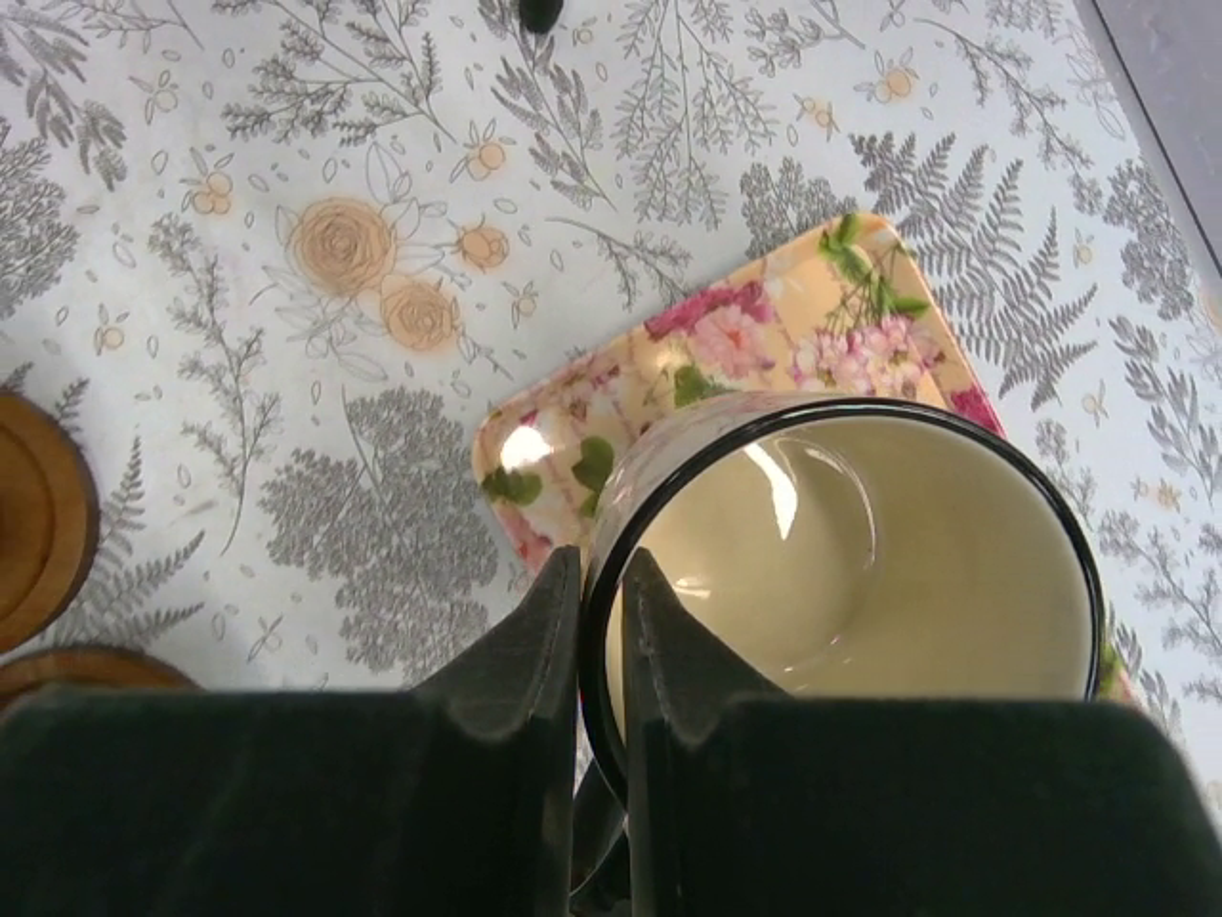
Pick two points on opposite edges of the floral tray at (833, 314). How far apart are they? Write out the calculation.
Real size ≈ 21.5 cm
Opposite edges: (474, 458), (944, 317)
Size in the image = √((944 − 474)² + (458 − 317)²) = 491 px
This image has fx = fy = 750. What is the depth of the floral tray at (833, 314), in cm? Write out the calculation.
Distance from the camera = focal length × real size / size in the image = 750 × 21.5 / 491 = 32.8 cm
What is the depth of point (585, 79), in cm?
31.9
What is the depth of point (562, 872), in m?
0.066
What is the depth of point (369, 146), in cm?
30.2
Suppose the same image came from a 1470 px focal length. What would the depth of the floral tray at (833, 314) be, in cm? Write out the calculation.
Distance from the camera = focal length × real size / size in the image = 1470 × 21.5 / 491 = 64.4 cm
